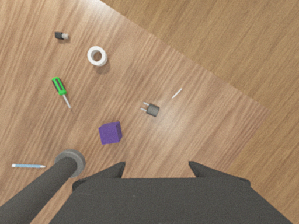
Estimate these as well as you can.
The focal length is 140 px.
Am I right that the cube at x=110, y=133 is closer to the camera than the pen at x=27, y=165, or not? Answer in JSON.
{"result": true}
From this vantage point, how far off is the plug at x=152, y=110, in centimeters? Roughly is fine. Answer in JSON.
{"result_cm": 39}
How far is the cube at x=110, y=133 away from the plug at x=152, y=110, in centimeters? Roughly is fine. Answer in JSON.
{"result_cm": 13}
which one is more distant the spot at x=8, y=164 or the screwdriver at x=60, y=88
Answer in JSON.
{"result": "spot at x=8, y=164"}
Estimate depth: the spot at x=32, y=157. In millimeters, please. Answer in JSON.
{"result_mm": 434}
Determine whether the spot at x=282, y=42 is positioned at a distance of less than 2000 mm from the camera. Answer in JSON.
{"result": true}
